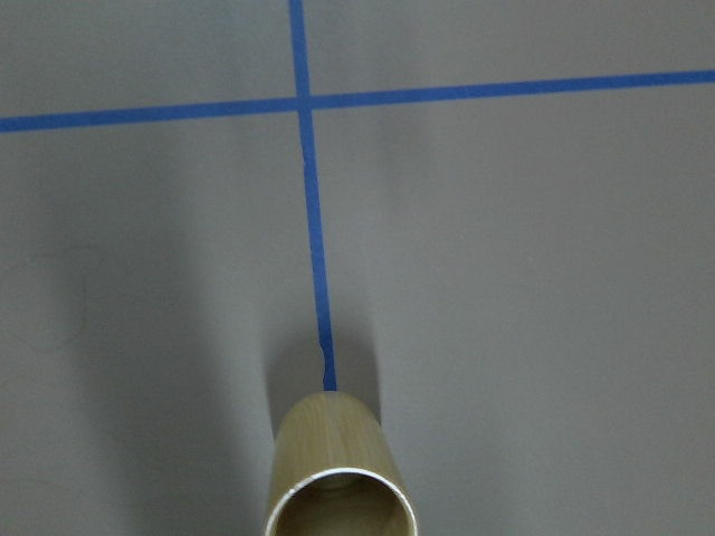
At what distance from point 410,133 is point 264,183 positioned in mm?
116

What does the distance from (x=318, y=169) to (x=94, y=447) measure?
0.263m

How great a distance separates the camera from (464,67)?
39.0 cm

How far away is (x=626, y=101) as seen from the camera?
15.95 inches

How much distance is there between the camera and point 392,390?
400mm

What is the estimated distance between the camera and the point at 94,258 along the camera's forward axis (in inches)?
14.56

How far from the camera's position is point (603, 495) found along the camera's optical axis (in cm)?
42.5

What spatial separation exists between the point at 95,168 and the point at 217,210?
0.089 metres

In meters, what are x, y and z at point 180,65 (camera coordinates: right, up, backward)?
(-0.127, 0.143, -0.367)

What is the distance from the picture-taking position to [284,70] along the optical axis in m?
0.375

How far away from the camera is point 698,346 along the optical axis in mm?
426

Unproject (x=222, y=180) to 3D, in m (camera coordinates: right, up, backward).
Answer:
(-0.099, 0.063, -0.376)

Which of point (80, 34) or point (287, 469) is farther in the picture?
point (80, 34)

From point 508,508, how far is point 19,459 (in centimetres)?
37.4

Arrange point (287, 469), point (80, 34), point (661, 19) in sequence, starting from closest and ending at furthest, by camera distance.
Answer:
point (287, 469)
point (80, 34)
point (661, 19)

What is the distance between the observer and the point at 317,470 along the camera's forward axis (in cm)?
28.3

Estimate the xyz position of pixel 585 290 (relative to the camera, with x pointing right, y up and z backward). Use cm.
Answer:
(18.1, -2.0, -41.2)

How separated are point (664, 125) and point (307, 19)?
290 millimetres

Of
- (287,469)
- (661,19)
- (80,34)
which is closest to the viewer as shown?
(287,469)

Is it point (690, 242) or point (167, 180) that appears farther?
point (690, 242)

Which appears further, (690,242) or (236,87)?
(690,242)

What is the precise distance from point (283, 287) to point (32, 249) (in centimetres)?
17.8

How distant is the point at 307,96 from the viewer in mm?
378
